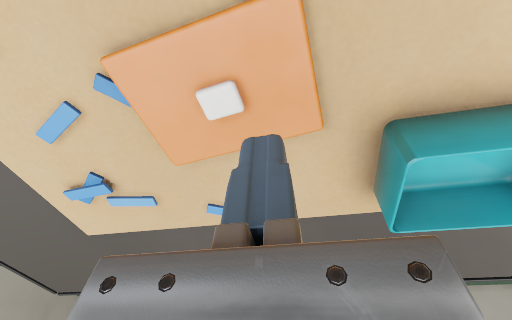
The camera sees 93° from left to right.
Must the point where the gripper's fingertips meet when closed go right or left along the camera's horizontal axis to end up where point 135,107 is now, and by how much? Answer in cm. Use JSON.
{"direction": "left", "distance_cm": 10.9}

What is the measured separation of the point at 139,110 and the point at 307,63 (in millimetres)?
144

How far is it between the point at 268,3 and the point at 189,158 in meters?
0.15

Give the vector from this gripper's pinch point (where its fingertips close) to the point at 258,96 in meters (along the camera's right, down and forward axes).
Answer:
(-0.004, -0.054, 0.069)

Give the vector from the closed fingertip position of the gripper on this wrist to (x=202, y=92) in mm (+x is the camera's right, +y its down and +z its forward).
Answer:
(-48, -55, 60)

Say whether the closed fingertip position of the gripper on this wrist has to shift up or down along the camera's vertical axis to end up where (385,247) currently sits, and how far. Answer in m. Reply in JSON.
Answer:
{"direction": "down", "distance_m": 0.019}

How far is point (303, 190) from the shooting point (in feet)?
0.94

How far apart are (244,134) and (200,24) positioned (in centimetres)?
9.4

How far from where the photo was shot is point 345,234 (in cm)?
36.0

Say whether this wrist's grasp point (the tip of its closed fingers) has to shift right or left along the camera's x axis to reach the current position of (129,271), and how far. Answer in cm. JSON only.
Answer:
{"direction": "left", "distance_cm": 4.2}

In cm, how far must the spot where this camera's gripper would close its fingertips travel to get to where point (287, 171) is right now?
3.6

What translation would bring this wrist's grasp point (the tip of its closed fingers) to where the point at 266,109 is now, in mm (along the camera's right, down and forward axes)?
(3, -45, 77)

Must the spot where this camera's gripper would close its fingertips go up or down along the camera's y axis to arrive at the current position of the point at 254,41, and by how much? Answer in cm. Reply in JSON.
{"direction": "up", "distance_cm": 8.6}

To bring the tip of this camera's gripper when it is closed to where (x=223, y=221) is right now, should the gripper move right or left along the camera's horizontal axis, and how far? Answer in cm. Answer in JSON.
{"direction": "left", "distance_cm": 1.8}

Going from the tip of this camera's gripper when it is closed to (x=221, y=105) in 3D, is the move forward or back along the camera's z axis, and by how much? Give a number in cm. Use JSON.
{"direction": "forward", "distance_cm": 6.6}

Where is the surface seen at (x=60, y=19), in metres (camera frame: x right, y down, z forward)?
(-0.143, -0.103, 0.179)

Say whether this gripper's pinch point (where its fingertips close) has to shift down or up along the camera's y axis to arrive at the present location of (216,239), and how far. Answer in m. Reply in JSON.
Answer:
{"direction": "down", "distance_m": 0.023}

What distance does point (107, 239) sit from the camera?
40.3cm

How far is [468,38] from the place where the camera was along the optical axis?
0.17 metres

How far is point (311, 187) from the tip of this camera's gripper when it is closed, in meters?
0.17
